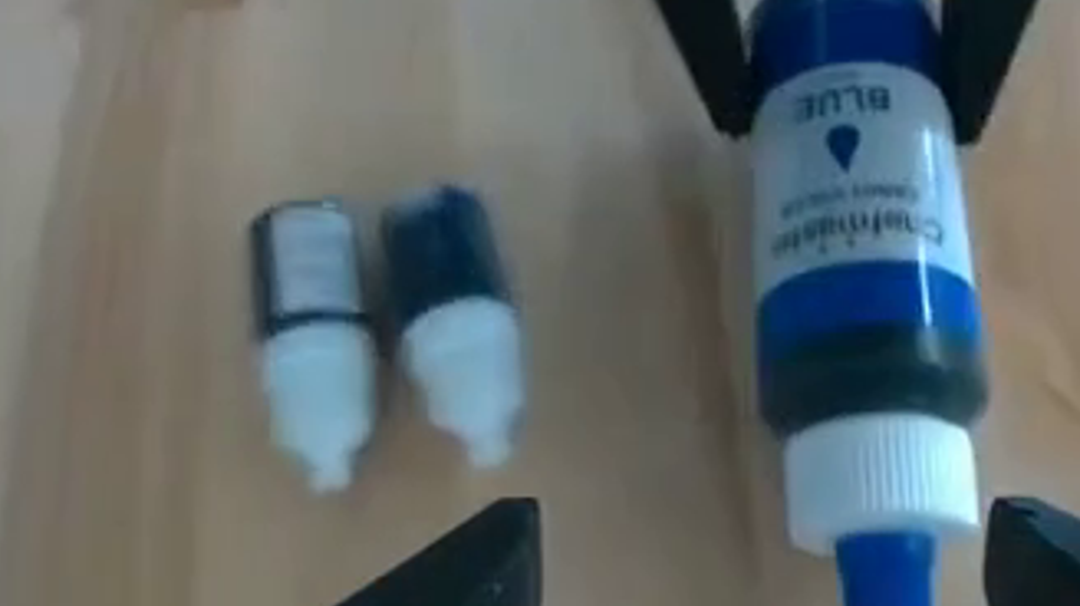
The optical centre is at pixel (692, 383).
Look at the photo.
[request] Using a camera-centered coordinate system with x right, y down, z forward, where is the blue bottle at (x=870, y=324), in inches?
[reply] (0.9, -0.3, 5.4)
